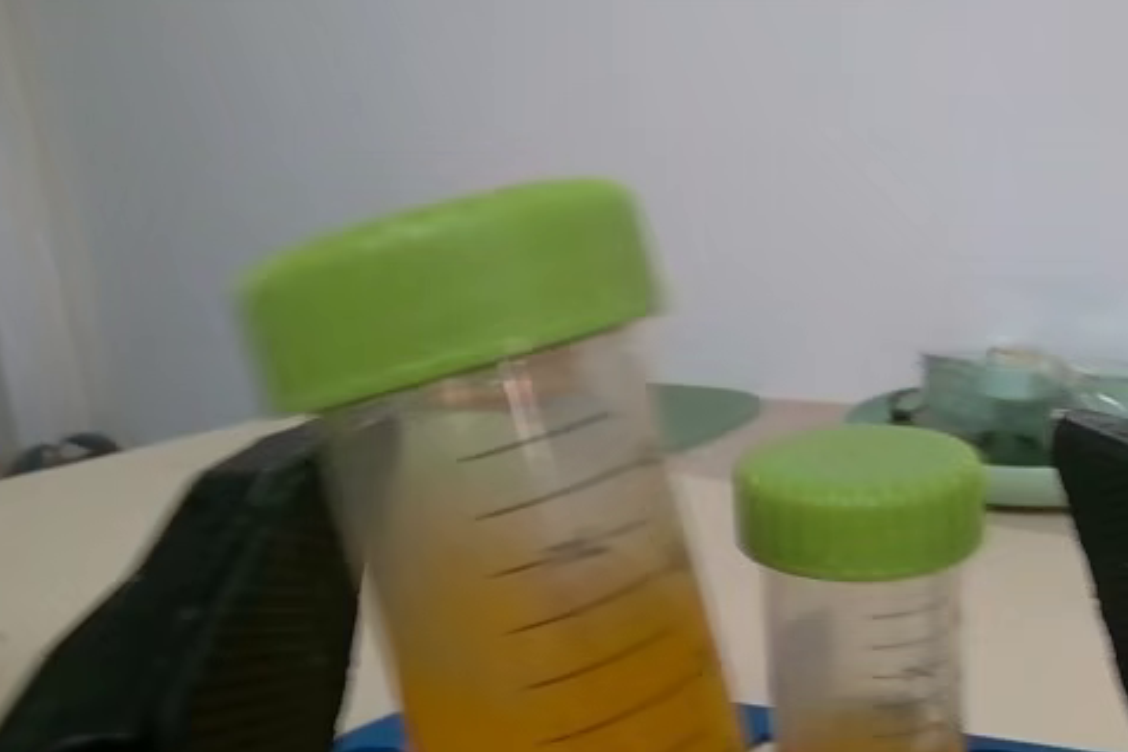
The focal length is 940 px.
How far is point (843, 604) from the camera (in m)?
0.124
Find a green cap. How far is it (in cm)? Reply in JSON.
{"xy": [405, 299], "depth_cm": 7.5}
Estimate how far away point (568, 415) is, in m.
0.080
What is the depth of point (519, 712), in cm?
8.3
